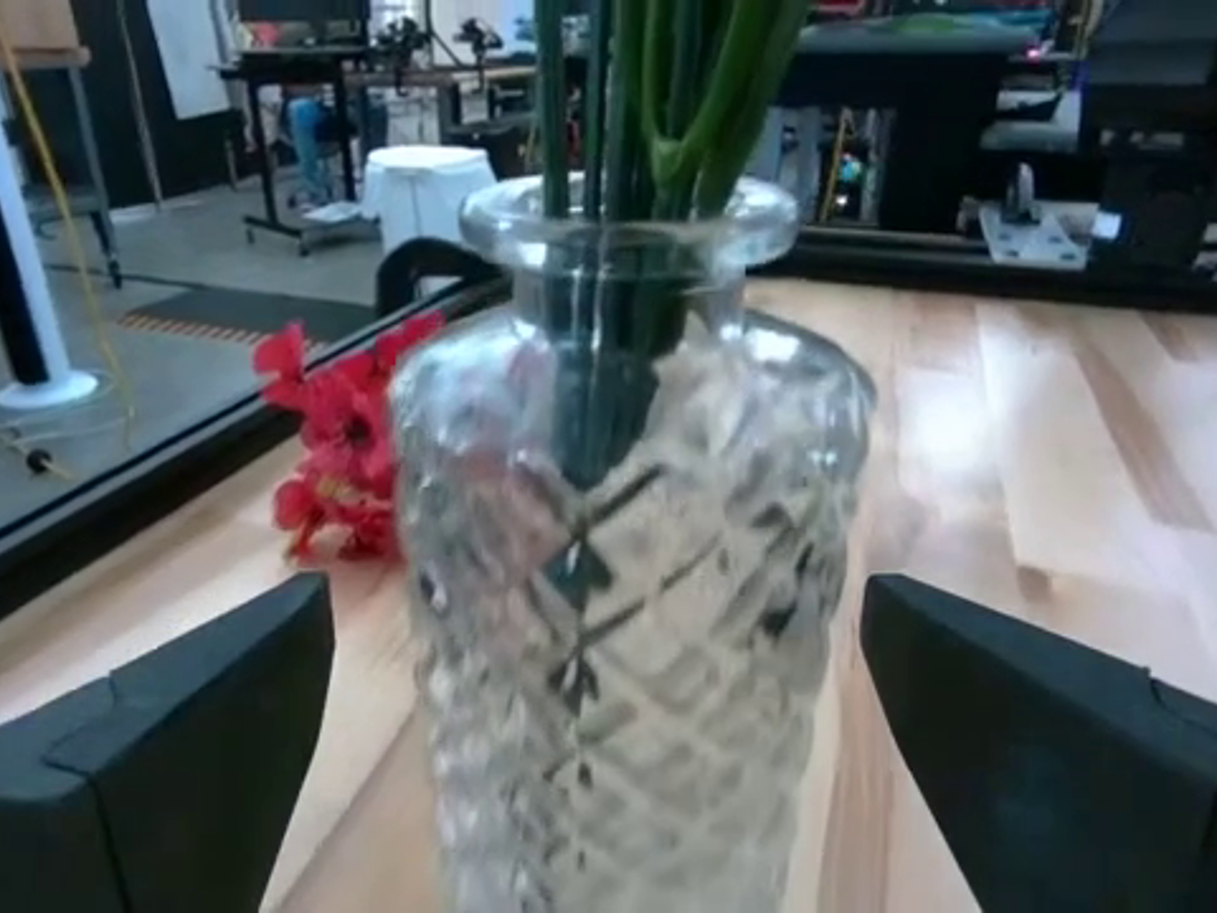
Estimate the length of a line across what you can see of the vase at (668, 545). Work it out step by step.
True size ~ 4.9 cm
Opposite edges: (404, 545), (845, 545)
Size in the image = 845 - 404 = 441 px
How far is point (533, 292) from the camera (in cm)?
8.0
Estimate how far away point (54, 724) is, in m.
0.065
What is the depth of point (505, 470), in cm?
8.0
